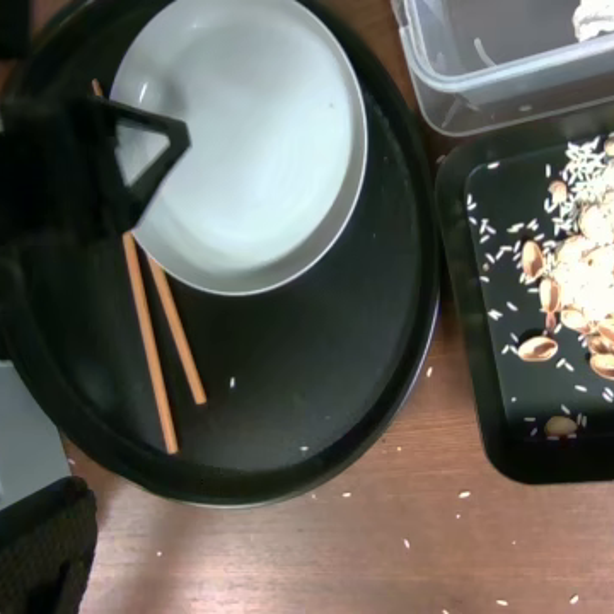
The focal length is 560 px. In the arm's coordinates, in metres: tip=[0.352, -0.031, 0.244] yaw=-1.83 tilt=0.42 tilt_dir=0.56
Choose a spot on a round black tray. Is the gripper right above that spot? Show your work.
Round black tray: pixel (309, 350)
Spot straight below the gripper: (488, 308)
Gap right in the image: about -0.115 m
Gap up in the image: about -0.035 m
Image right, in the arm's axes = (cos(yaw), sin(yaw)) = (cos(-1.83), sin(-1.83)) = (-0.256, -0.967)
Image up, in the arm's axes = (-sin(yaw), cos(yaw)) = (0.967, -0.256)
Move = gap right * image right + gap up * image up = -0.115 * (-0.256, -0.967) + (-0.035) * (0.967, -0.256) = (-0.004, 0.120) m
Goal = tip + move = (0.352, -0.031) + (-0.004, 0.120) = (0.348, 0.089) m
Distance to move = sqrt((-0.004)^2 + 0.120^2) = 0.120 m
Lined up (within 0.02 m)? 0.120 >= 0.02, so no
